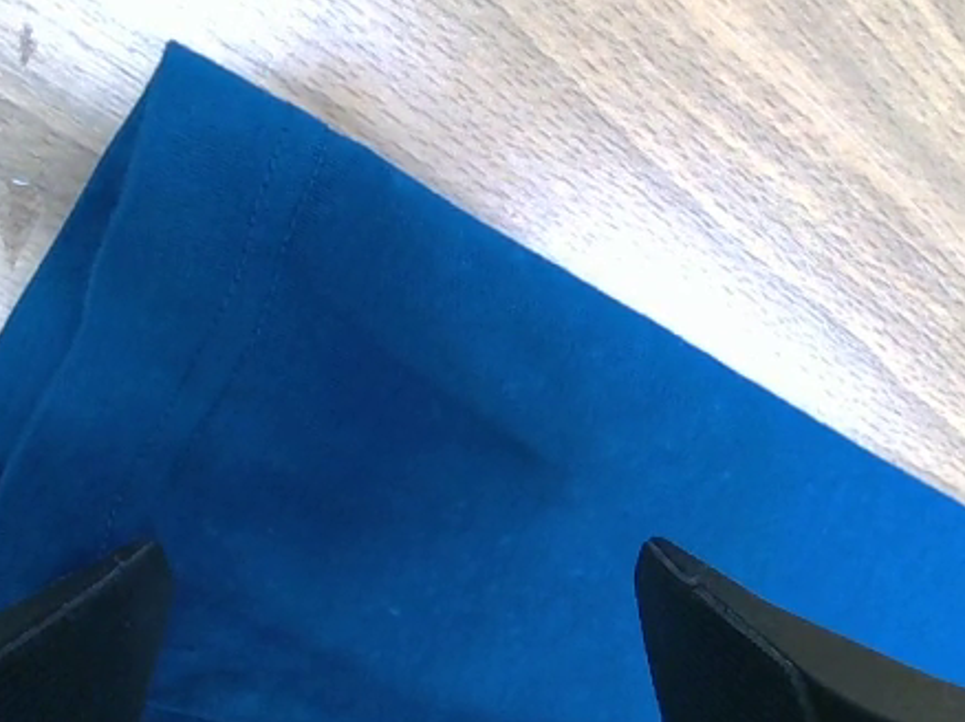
- Along the tool's pointing axis, how far past the tip is the blue fabric near [399, 450]?
- 1.9 cm
